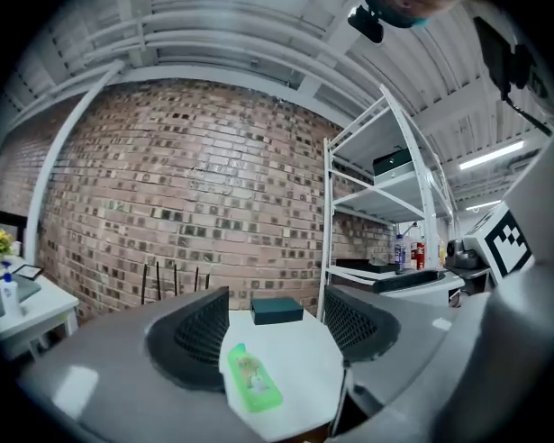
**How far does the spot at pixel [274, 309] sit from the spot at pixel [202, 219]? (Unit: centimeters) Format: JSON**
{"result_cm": 57.3}

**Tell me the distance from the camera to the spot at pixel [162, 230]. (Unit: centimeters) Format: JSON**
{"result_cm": 57.7}

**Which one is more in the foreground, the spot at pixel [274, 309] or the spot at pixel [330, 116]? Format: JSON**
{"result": "spot at pixel [274, 309]"}

